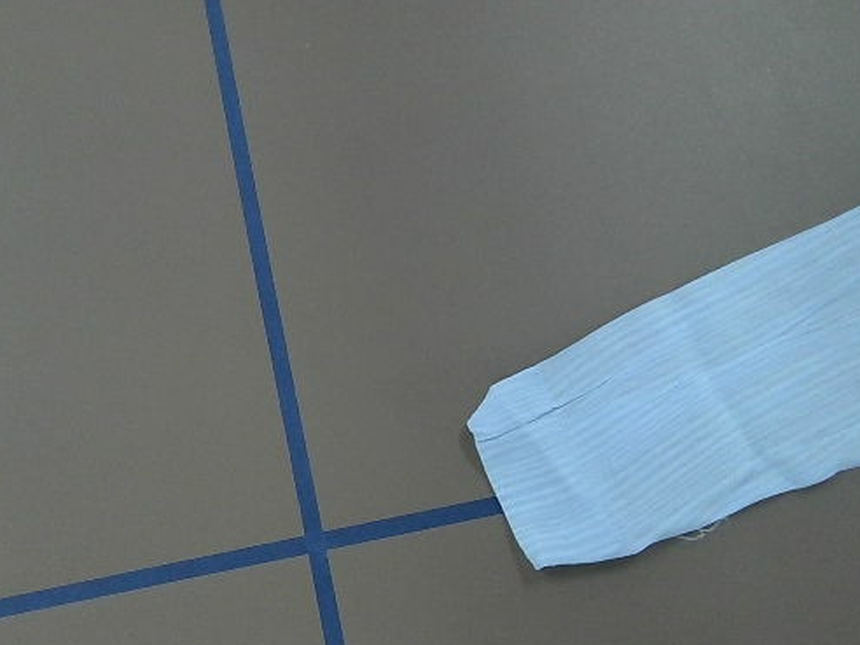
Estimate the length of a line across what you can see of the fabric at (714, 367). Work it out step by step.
True size ≈ 12.3 cm
Edge pixels: (678, 290), (775, 494)
Size in pixels = √((775 − 678)² + (494 − 290)²) = 226 px
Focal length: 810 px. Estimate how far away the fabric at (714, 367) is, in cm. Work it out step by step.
Distance = focal length × true size / size in pixels = 810 × 12.3 / 226 = 44.1 cm
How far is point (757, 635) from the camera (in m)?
0.42
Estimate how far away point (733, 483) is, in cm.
43.6
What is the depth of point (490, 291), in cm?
46.3
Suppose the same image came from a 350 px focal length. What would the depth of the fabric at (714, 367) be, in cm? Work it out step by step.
Distance = focal length × true size / size in pixels = 350 × 12.3 / 226 = 19.0 cm
